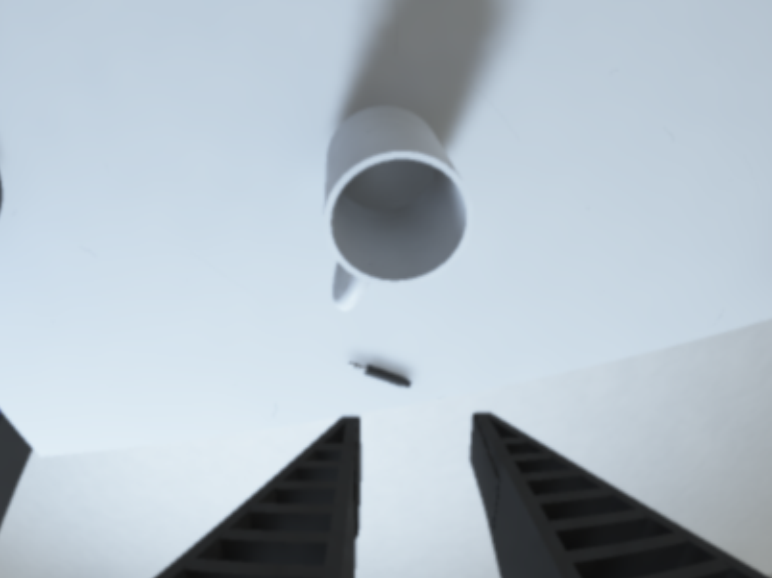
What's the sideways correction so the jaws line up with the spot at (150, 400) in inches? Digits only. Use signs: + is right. -7.6
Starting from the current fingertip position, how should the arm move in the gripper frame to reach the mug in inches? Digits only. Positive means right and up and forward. [-0.1, 2.0, 6.9]
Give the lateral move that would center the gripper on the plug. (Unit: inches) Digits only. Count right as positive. -0.2
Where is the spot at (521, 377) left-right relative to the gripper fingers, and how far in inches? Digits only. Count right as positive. 4.1
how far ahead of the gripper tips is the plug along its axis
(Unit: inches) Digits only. 8.6
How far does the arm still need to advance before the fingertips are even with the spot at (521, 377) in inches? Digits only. 9.4
